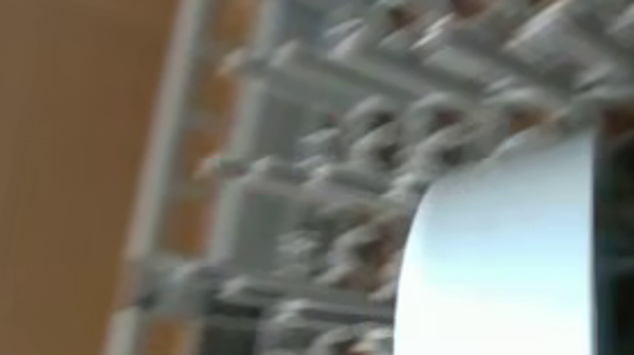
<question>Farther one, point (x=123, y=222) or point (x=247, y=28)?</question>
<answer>point (x=123, y=222)</answer>
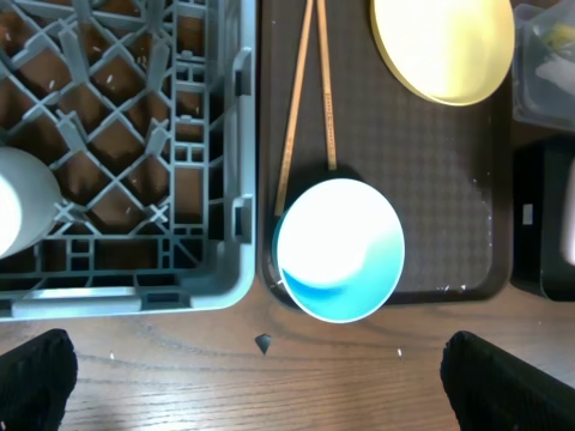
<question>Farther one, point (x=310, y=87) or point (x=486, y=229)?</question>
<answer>point (x=486, y=229)</answer>
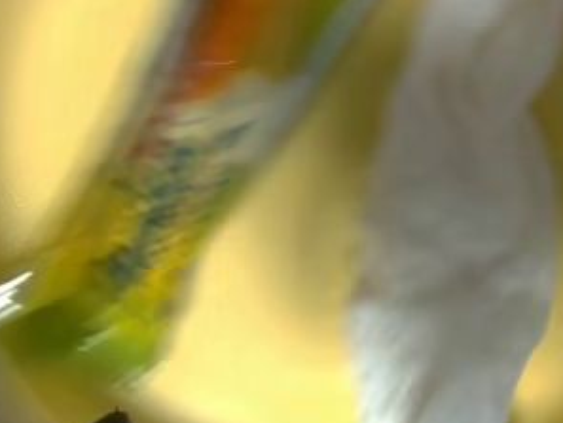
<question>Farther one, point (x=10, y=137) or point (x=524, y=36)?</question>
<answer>point (x=10, y=137)</answer>
